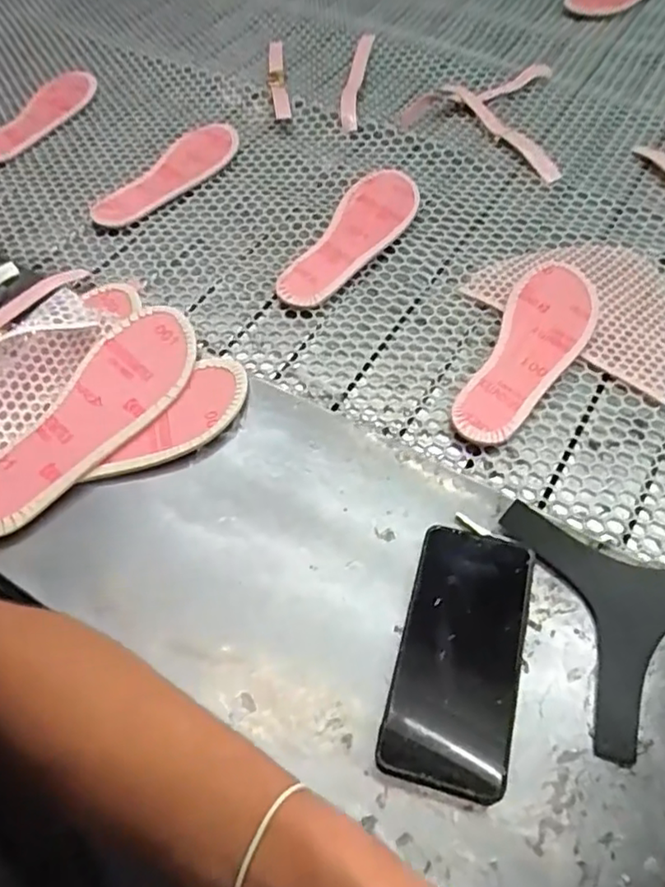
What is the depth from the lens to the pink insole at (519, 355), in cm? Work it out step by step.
Opposite edges: (572, 266), (478, 445)
Real span parallel to the image plane ≈ 18.4 cm
Apparent span = sqrt((572 - 478)^2 + (445 - 266)^2) = 202 px
Focal length ≈ 620 px
Distance from the camera = focal length * real span / apparent span = 620 * 18.4 / 202 = 56.5 cm
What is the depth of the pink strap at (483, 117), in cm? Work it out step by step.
Opposite edges: (400, 112), (560, 176)
Real span parallel to the image plane ≈ 21.9 cm
Apparent span = sqrt((560 - 400)^2 + (176 - 112)^2) = 172 px
Distance from the camera = focal length * real span / apparent span = 620 * 21.9 / 172 = 78.9 cm
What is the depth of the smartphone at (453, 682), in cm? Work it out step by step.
Opposite edges: (492, 538), (435, 790)
Real span parallel to the image plane ≈ 16.9 cm
Apparent span = sqrt((492 - 435)^2 + (790 - 538)^2) = 258 px
Distance from the camera = focal length * real span / apparent span = 620 * 16.9 / 258 = 40.6 cm
